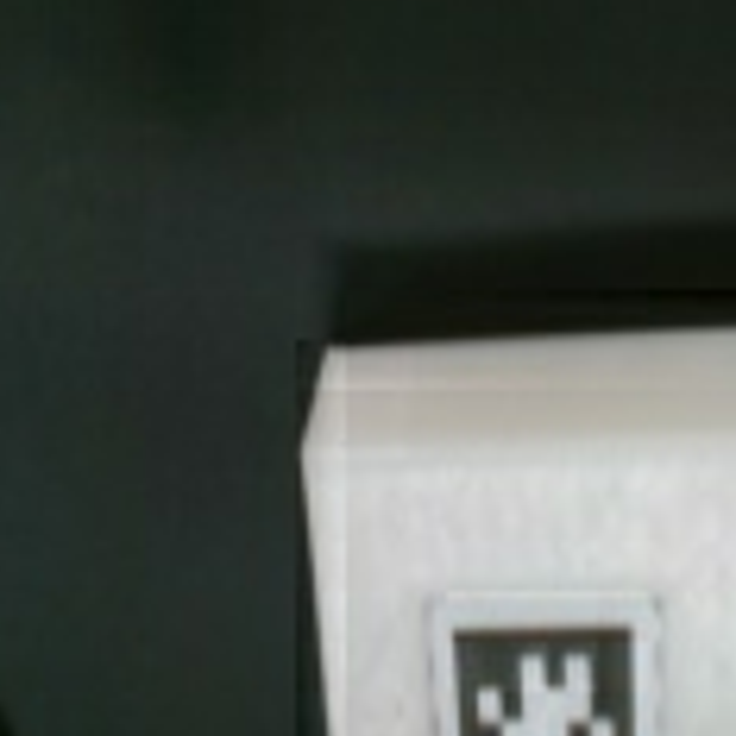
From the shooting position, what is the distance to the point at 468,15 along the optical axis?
0.105 m

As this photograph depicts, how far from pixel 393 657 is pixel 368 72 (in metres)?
0.037

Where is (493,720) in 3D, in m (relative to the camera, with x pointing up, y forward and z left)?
(-0.022, 0.112, -0.014)

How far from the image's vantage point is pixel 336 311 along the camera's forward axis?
0.386 feet

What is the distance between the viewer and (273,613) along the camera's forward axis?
131 mm

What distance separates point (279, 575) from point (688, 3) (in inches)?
2.54

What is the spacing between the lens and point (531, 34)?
4.10 inches

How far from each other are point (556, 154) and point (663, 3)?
0.048ft

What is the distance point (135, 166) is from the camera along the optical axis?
0.117 metres

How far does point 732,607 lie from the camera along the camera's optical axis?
0.103 metres

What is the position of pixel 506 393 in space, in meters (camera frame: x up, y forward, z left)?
(-0.002, 0.108, -0.015)

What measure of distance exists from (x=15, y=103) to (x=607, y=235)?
68 millimetres

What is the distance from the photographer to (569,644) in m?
0.108

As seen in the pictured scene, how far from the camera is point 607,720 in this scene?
110mm

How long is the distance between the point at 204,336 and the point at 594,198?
1.87 inches

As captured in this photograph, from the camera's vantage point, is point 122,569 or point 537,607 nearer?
point 537,607

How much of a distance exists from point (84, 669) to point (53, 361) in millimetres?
27

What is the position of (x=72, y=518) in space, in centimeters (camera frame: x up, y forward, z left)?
(-1.1, 13.3, 3.8)

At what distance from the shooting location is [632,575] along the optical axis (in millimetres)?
105

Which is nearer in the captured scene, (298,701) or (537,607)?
(537,607)

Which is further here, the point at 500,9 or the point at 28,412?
the point at 28,412
